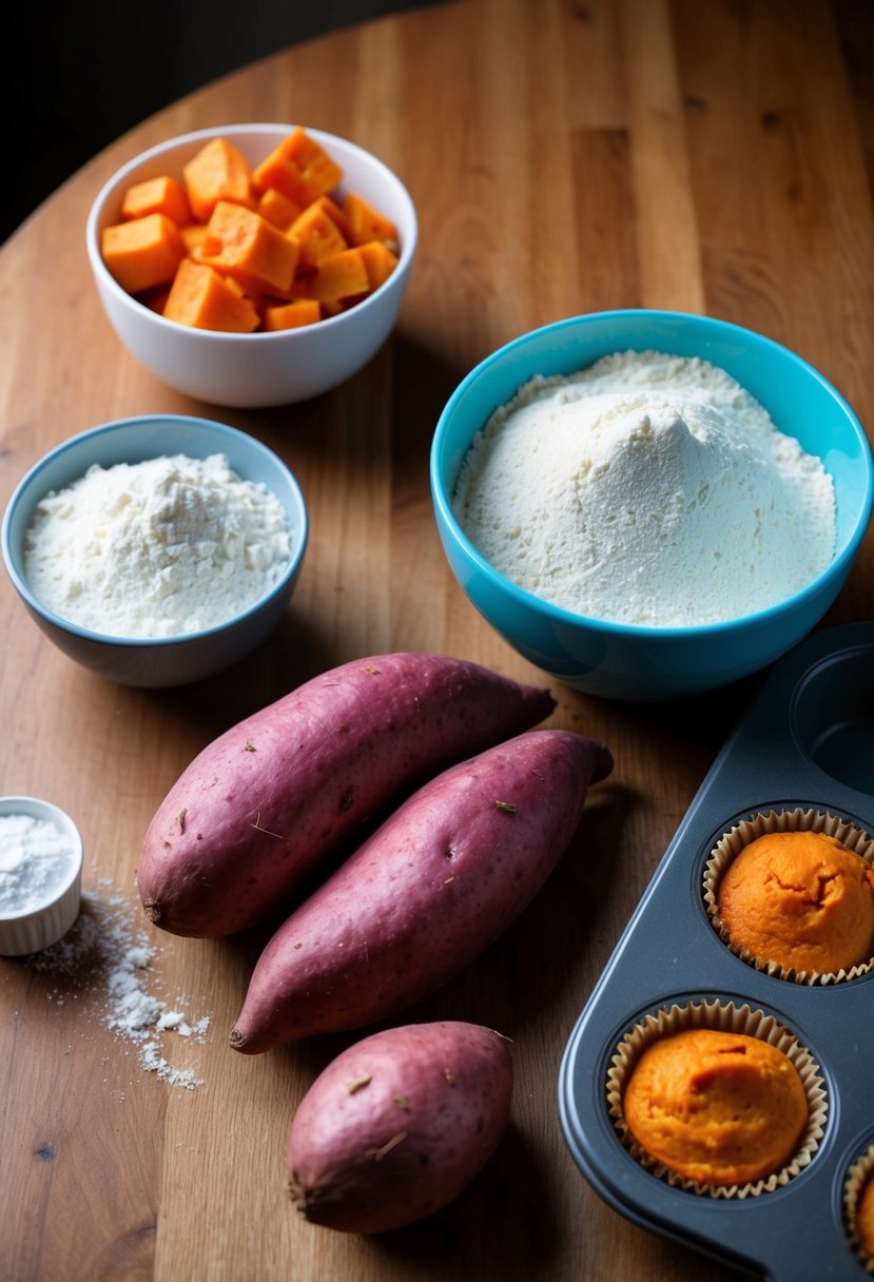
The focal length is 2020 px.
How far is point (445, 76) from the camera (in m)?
0.967
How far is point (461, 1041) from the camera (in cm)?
62.4
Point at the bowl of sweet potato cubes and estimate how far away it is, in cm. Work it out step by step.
Position in the image: (253, 260)
Opposite edges: (91, 266), (411, 255)
Apparent span = sqrt((411 - 91)^2 + (266 - 255)^2) = 320 px
Physical span ≈ 12.9 cm
Distance from the camera = focal length * physical span / apparent span = 2020 * 12.9 / 320 = 81.4 cm
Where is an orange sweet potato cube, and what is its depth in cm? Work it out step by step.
Position in the image: (249, 250)
Opposite edges: (209, 220), (291, 280)
Apparent span = sqrt((291 - 209)^2 + (280 - 220)^2) = 102 px
Physical span ≈ 4.0 cm
Distance from the camera = focal length * physical span / apparent span = 2020 * 4.0 / 102 = 79.2 cm
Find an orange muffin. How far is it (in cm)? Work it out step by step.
Position in the image: (717, 1105)
Opposite edges: (627, 1085), (804, 1126)
Apparent span = sqrt((804 - 627)^2 + (1126 - 1085)^2) = 182 px
Physical span ≈ 5.6 cm
Distance from the camera = focal length * physical span / apparent span = 2020 * 5.6 / 182 = 62.2 cm
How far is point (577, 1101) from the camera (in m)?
0.618
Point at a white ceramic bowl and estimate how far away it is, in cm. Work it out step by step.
Position in the image: (273, 350)
Opposite edges: (104, 307), (409, 268)
Apparent span = sqrt((409 - 104)^2 + (307 - 268)^2) = 307 px
Physical span ≈ 12.2 cm
Distance from the camera = focal length * physical span / apparent span = 2020 * 12.2 / 307 = 80.3 cm
